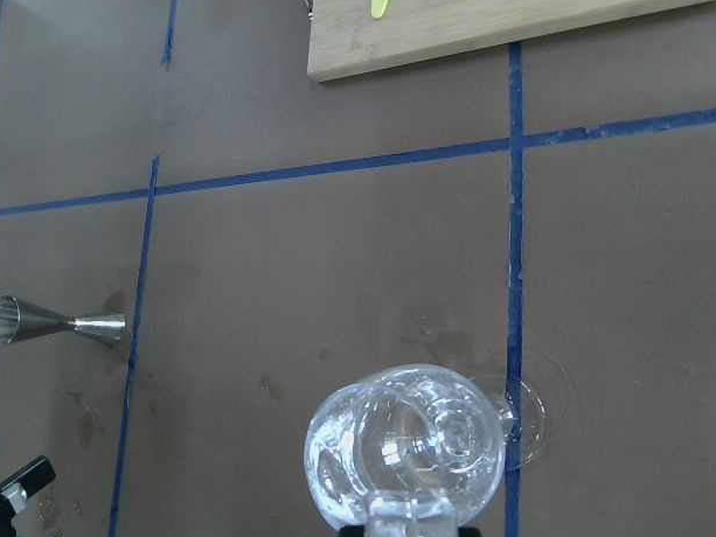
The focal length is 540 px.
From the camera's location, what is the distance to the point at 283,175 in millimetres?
518

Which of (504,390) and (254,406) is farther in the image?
(254,406)

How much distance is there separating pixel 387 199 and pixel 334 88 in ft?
0.419

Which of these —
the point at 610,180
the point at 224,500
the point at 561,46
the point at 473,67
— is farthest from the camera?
the point at 224,500

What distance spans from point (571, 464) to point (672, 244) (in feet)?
0.523

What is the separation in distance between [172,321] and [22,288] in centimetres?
28.0

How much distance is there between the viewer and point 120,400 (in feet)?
1.893

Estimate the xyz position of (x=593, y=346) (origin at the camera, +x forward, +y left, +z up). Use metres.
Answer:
(0.364, -0.160, -0.053)

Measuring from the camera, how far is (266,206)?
522 millimetres

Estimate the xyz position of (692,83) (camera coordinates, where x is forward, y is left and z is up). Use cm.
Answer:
(35.9, -22.5, 12.5)

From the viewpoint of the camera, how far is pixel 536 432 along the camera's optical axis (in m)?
0.372

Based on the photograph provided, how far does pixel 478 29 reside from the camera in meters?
0.424

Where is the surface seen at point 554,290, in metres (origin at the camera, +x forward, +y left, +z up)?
(0.381, -0.139, -0.015)

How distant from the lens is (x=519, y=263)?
0.396m

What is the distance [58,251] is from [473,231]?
0.526 metres

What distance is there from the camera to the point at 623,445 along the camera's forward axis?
346 millimetres

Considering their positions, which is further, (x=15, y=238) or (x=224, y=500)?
(x=15, y=238)

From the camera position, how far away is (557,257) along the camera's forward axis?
0.384 metres

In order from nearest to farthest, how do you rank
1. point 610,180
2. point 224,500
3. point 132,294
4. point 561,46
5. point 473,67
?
1. point 610,180
2. point 561,46
3. point 473,67
4. point 224,500
5. point 132,294

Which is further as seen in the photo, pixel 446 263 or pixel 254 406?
pixel 254 406

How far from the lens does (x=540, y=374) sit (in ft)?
1.238

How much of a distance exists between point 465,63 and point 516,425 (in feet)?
0.944

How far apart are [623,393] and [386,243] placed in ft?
0.684
